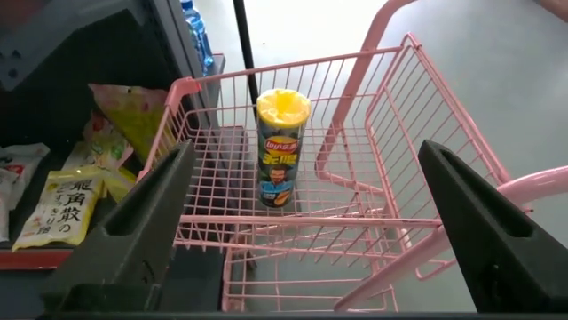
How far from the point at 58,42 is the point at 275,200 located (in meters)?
0.309

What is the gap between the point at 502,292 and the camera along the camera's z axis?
0.073 m

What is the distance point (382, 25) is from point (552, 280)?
0.478m

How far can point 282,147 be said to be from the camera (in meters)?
0.349

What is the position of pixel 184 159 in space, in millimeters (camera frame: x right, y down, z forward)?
(-39, 0, 114)

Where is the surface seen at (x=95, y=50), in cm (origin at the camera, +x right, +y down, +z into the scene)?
(-30.8, -17.8, 47.1)

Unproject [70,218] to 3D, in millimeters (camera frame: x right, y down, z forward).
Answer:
(-372, 103, 504)

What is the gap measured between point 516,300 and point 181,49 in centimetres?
57.6

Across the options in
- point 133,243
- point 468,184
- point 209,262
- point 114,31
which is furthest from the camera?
point 209,262

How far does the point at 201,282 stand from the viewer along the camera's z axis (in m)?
0.745

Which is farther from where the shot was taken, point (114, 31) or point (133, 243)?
point (114, 31)

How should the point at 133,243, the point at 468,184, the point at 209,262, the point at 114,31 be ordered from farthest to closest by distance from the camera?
the point at 209,262, the point at 114,31, the point at 468,184, the point at 133,243

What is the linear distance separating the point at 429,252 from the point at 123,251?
30.8cm

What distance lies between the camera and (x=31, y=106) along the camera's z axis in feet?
1.861

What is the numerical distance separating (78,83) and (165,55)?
0.577 feet

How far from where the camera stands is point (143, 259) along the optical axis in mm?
77

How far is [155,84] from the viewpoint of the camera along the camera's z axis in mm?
531

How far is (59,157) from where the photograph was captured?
616mm

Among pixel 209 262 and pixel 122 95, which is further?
pixel 209 262

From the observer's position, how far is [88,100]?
1.804ft

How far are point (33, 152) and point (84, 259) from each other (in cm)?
73.2

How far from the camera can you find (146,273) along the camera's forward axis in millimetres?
80

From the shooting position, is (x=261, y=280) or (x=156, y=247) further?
(x=261, y=280)
